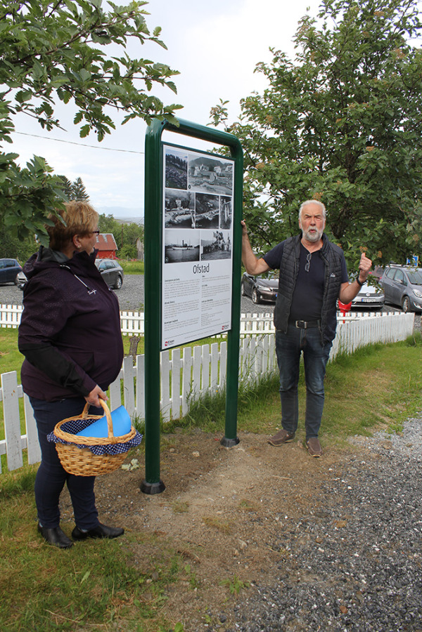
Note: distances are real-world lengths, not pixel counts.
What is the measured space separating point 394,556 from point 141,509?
1567mm

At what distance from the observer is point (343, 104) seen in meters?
5.58

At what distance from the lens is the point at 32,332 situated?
7.43 feet

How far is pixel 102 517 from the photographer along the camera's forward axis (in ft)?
9.94

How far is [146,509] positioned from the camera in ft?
10.3

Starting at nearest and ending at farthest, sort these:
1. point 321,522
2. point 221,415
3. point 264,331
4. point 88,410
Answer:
1. point 88,410
2. point 321,522
3. point 221,415
4. point 264,331

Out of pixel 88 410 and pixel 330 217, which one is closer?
pixel 88 410

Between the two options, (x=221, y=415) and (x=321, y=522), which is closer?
(x=321, y=522)

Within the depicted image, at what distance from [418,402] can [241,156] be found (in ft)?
12.0

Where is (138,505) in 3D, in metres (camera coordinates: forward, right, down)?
(3.17, -0.48, 1.26)

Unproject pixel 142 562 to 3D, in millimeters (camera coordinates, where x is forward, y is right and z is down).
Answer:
(2562, -369, 1325)

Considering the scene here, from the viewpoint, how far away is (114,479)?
3.52 m

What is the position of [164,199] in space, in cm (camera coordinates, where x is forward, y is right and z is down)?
(316, -31, -78)

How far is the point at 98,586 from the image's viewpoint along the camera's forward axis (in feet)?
7.71

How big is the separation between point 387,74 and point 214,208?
3.00 metres

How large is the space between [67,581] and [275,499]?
4.94 feet

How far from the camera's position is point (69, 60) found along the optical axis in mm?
1642

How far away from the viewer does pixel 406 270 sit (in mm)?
17219

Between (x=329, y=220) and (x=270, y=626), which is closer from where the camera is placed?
(x=270, y=626)

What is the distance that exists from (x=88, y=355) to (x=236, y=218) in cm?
202

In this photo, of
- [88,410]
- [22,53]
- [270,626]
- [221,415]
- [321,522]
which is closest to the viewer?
[22,53]

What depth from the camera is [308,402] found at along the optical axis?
413cm

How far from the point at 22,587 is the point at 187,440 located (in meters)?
2.10
